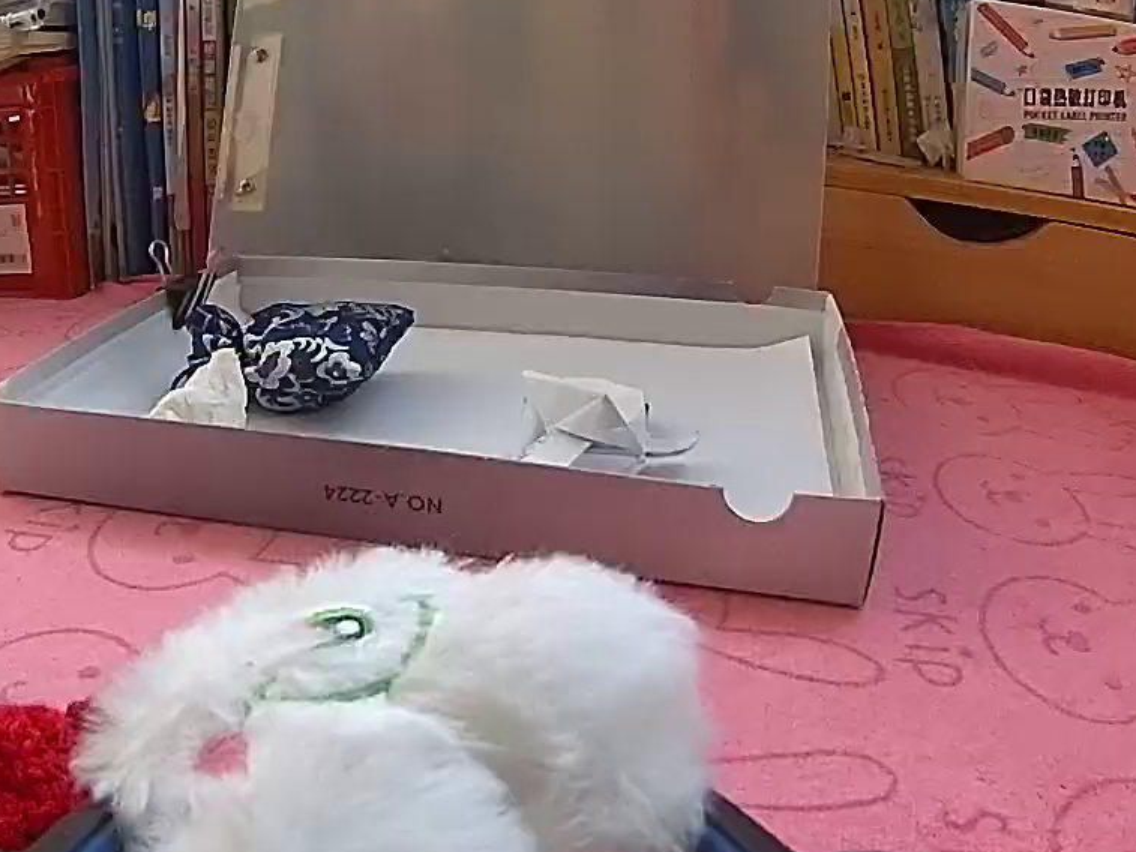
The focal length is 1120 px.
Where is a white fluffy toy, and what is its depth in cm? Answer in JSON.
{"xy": [387, 780], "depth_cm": 11.0}
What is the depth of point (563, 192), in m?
0.533
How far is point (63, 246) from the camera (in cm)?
61.8
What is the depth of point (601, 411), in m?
0.353
